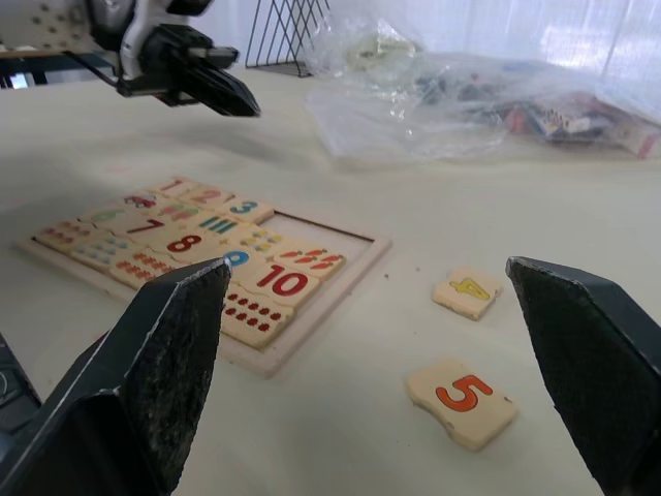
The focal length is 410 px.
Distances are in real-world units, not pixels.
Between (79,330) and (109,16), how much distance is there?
0.905ft

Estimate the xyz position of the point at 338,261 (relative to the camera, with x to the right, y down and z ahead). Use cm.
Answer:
(0.4, 0.8, 22.8)

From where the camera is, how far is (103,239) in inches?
9.78

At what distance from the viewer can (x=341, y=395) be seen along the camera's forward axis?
15.6 cm

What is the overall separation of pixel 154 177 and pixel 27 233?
0.110m

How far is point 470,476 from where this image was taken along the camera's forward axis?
0.422 feet

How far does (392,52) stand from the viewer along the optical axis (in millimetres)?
666

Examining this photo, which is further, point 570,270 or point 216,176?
point 216,176

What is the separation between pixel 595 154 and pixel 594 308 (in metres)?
0.422

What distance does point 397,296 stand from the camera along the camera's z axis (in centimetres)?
21.1

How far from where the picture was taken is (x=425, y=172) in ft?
1.193

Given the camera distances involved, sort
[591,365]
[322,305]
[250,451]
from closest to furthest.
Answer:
1. [591,365]
2. [250,451]
3. [322,305]

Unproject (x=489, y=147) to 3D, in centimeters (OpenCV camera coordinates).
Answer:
(15.9, -10.0, 39.9)

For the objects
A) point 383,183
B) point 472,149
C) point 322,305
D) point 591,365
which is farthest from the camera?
point 472,149

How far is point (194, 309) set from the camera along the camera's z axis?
0.079 meters

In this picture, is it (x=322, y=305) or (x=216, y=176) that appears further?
(x=216, y=176)

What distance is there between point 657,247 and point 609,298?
9.60 inches

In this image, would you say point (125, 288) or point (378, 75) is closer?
point (125, 288)

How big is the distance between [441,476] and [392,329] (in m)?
0.071

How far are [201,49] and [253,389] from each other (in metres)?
0.289

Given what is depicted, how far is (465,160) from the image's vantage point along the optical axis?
38.7 centimetres

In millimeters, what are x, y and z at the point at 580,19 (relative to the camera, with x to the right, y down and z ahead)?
(419, -382, 661)

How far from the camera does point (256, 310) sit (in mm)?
191
